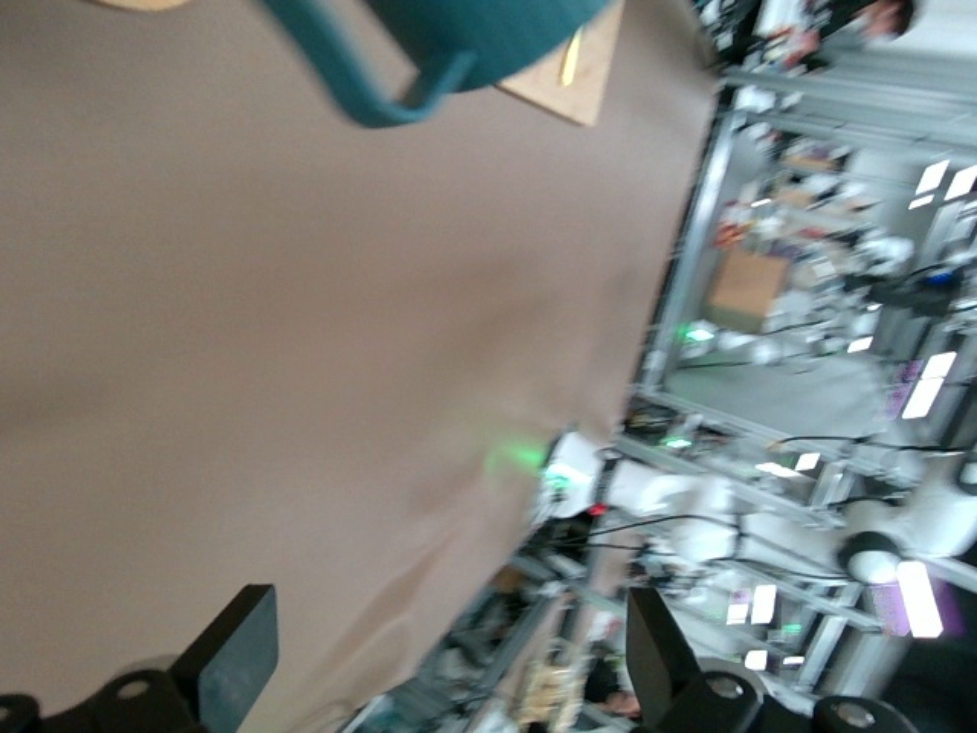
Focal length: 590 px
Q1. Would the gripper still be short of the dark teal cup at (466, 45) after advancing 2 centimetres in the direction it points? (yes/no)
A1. no

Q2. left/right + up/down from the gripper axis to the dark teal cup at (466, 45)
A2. 0.3 centimetres right, 15.1 centimetres up

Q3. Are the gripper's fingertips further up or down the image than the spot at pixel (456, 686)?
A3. up

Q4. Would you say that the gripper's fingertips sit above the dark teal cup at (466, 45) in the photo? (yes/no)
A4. no

